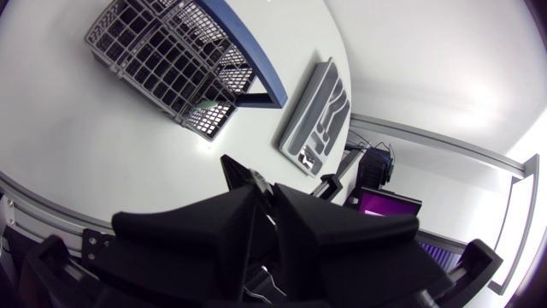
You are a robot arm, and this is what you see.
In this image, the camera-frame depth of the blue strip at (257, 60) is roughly 16 centimeters.
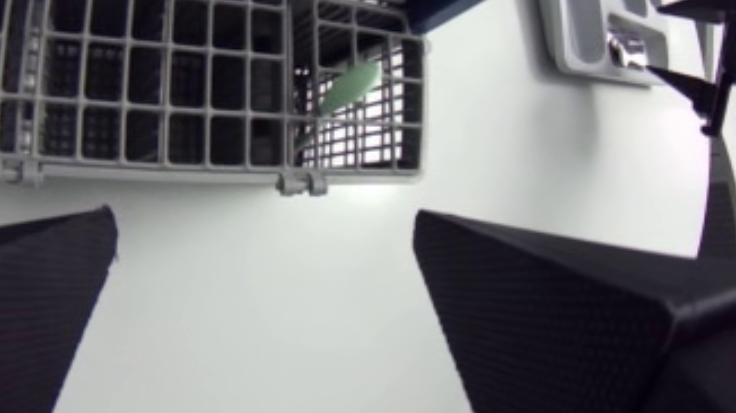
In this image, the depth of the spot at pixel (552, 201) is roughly 46 centimeters.
